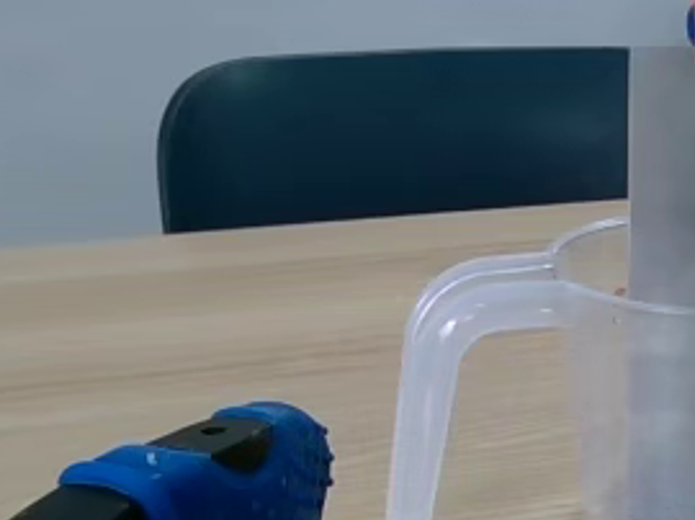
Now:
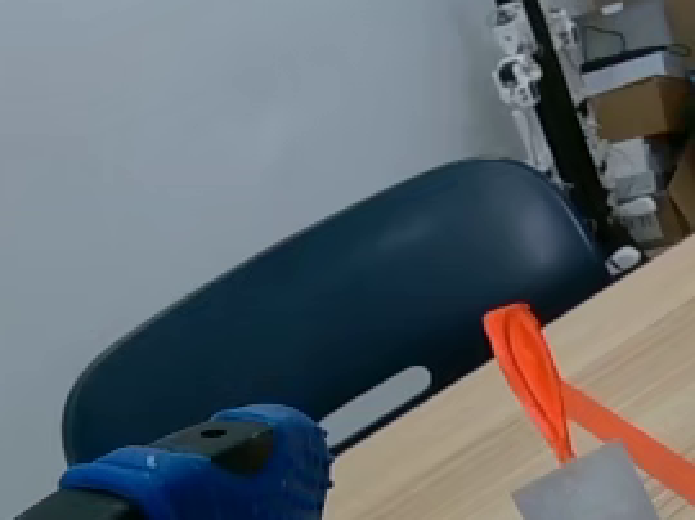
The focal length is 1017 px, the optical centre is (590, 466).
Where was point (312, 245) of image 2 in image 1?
[480, 64]
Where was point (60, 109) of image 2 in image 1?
out of view
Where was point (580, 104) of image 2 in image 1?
out of view
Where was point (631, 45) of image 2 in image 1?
out of view
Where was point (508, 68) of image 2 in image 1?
out of view
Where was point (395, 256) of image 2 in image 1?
[551, 108]
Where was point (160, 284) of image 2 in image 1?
hidden
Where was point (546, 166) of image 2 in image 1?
out of view
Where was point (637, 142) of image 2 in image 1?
out of view
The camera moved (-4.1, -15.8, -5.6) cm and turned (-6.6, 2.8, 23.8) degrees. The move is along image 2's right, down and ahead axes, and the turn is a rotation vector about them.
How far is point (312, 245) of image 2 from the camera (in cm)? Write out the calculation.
In image 1: (480, 64)
Lens distortion: small
With the camera's turn undone = (480, 64) rotated by (6.6, -2.8, -23.8) degrees = (236, 16)
Parallax in y = 16 - 245 = -229 px
Pixels from centre = 16 - 466 = -450 px
Depth = (focal length × move down - pixels from centre × move ahead) / parallax = (1017 × (-15.8) - (-450) × (-5.6)) / (-229) = (-16068.6 - 2520) / (-229) = -18588.6 / (-229) = 81.2 cm
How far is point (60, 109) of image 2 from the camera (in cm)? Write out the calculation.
In image 1: out of view, so can't triangulate
Depth ≈ 112.4 cm
